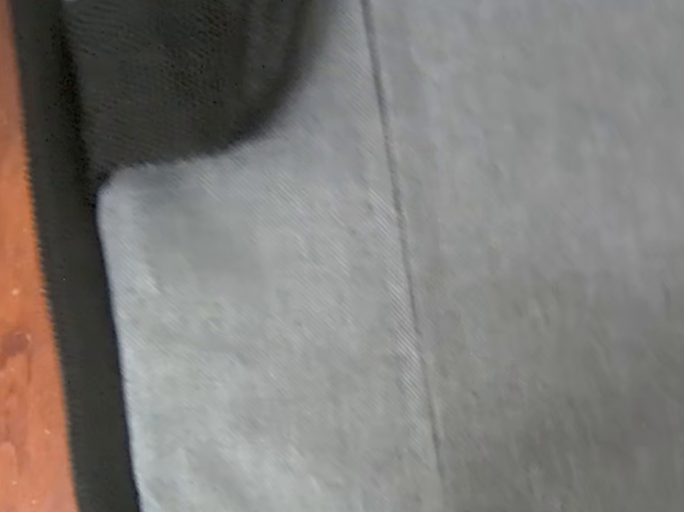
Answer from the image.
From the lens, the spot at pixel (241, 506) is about 151 millimeters away.
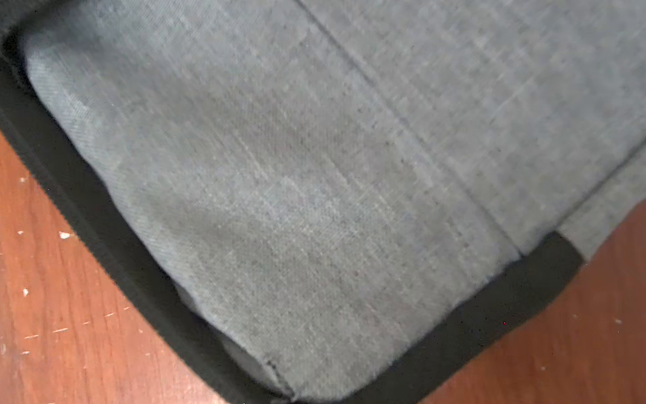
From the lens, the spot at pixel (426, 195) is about 105 millimeters away.
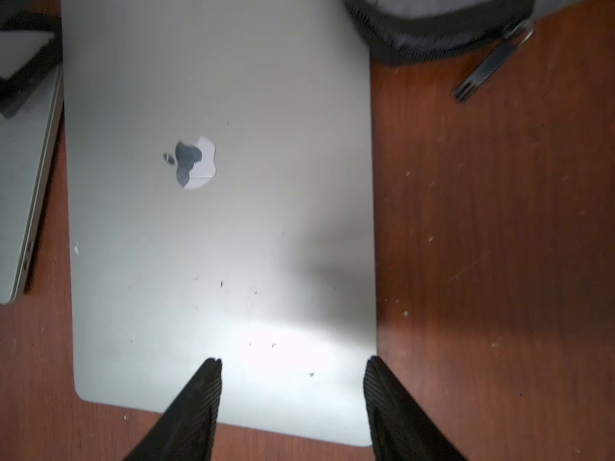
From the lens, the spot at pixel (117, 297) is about 188 millimeters away.
